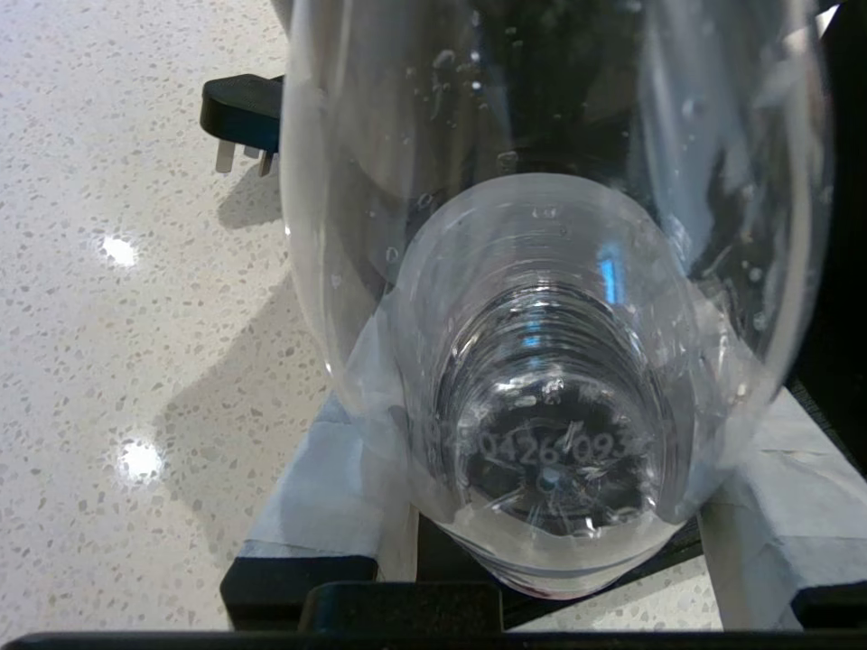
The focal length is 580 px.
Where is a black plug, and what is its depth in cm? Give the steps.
Location: (242, 112)
Opposite edges: (200, 122), (279, 126)
Size in pixels = √((279 − 200)² + (126 − 122)²) = 79 px
Actual size ≈ 3.0 cm
Distance = focal length × actual size / size in pixels = 580 × 3.0 / 79 = 22.0 cm
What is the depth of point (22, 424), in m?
0.238
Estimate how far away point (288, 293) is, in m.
0.248
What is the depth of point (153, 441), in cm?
23.1
